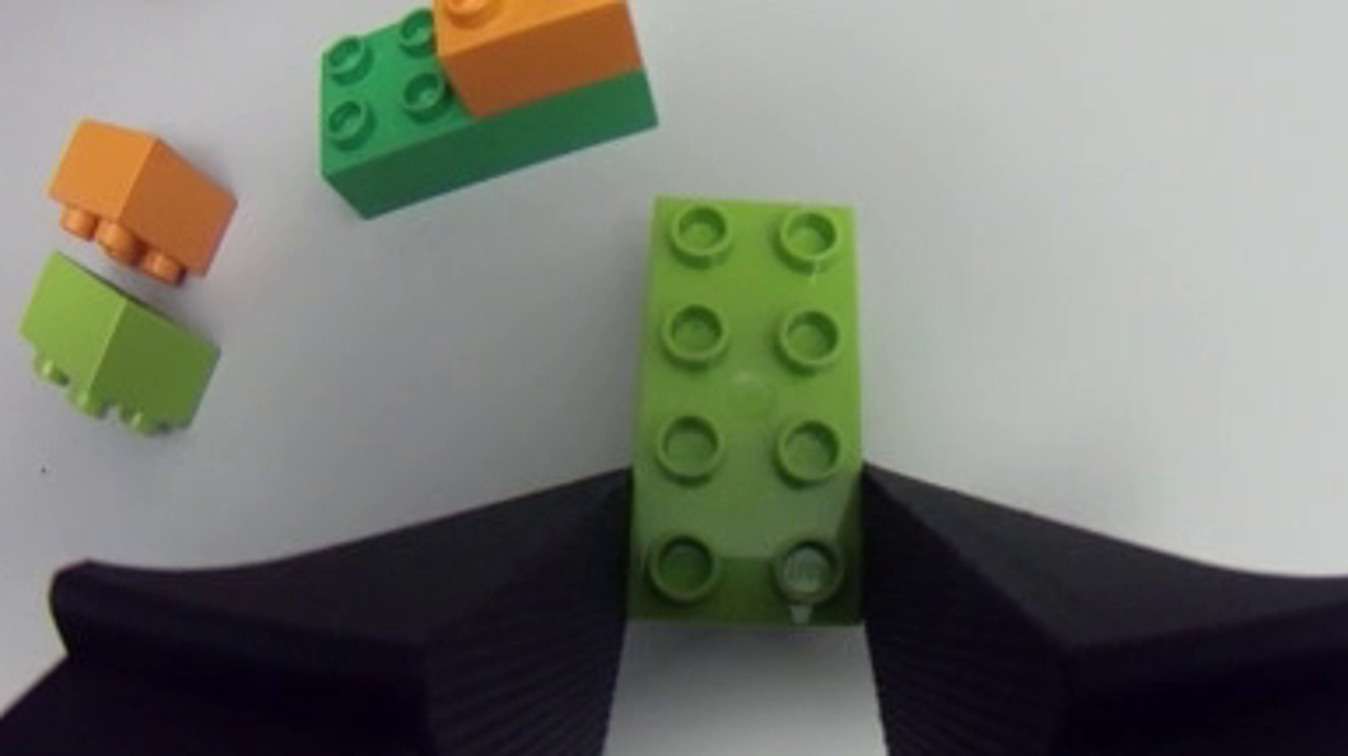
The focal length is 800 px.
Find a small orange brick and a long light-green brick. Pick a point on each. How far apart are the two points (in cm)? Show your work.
Small orange brick: at (141, 201), depth ≈ 12.1 cm
Long light-green brick: at (751, 400), depth ≈ 11.5 cm
Difference in the image plane ≈ 12.3 cm
Depth difference = 12.1 - 11.5 = 0.6 cm
Straight-line distance = √(difference in the image plane² + depth difference²) = √(12.3² + 0.6²) = 12.3 cm
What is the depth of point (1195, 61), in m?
0.154
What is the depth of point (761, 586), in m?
0.103
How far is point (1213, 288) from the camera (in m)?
0.135
